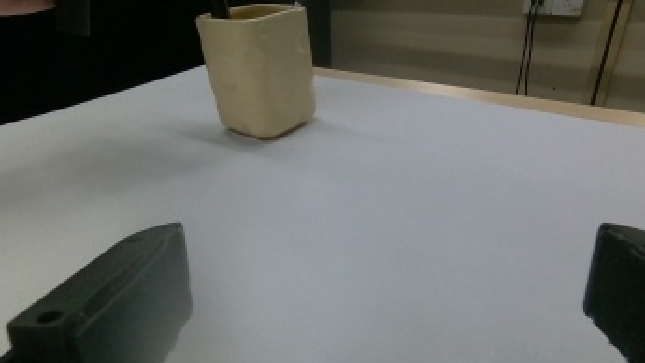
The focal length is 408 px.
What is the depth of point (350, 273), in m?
0.232
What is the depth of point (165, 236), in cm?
8.1
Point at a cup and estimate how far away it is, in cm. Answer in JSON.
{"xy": [257, 70], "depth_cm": 35.3}
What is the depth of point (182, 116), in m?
0.468
